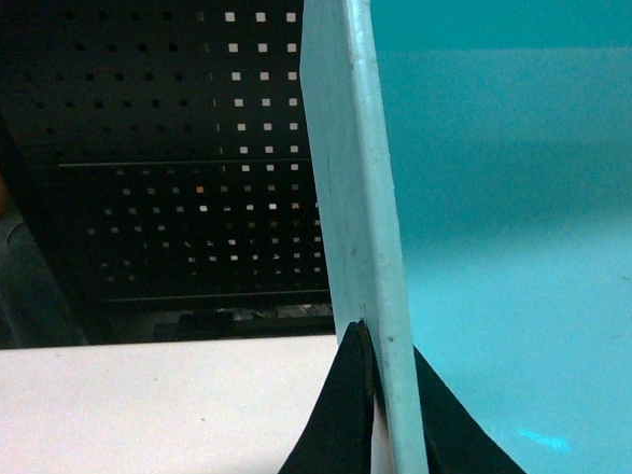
**Question:** Is there a black perforated panel in view?
**Answer:** yep

**Question:** distance from camera to the point at [451, 74]? Use meters. Just the number.
**Answer:** 0.162

**Question:** Does the point at [603, 282] sit beyond the 0.091 m mark from the camera?
**Answer:** yep

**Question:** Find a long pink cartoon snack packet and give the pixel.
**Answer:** long pink cartoon snack packet not found

